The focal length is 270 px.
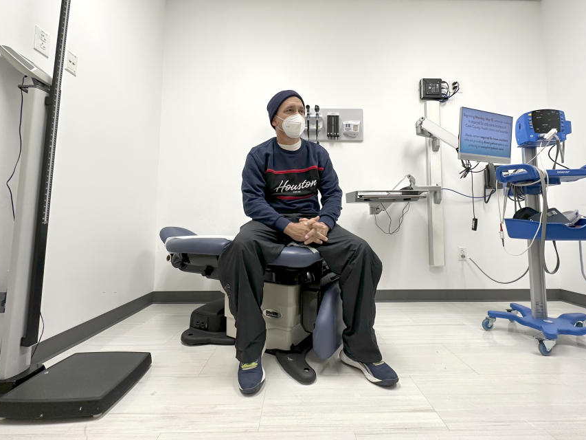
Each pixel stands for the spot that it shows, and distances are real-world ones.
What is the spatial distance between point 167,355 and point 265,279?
554 millimetres

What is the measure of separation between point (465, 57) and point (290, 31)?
1.51 meters

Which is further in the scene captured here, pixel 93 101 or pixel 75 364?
pixel 93 101

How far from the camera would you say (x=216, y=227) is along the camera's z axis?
2179mm

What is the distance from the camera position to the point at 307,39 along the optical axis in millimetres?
2276

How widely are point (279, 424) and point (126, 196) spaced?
160cm

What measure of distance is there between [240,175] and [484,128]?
178 cm

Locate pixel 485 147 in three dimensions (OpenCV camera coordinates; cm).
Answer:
(130, -49, 179)

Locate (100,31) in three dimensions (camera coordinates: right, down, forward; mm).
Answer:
(-1069, -1051, 1525)

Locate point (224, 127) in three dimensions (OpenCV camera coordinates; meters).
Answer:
(-0.55, -0.76, 2.22)

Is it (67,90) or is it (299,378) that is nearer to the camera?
(299,378)

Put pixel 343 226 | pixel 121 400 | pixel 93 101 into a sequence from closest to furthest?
1. pixel 121 400
2. pixel 93 101
3. pixel 343 226

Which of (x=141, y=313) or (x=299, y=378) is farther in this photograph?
(x=141, y=313)

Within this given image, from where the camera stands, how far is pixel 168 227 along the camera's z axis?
1.66m

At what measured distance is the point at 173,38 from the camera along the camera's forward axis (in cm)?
227

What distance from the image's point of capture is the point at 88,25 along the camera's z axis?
143cm

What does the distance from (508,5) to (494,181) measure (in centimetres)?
159

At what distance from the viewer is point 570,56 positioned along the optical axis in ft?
6.80

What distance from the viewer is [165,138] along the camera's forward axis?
2218 mm

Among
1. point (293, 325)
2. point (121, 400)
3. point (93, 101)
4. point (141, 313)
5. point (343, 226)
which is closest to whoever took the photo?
point (121, 400)

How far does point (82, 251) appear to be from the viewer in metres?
1.37

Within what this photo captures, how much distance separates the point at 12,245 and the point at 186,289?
133cm

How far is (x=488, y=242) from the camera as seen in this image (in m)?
2.18
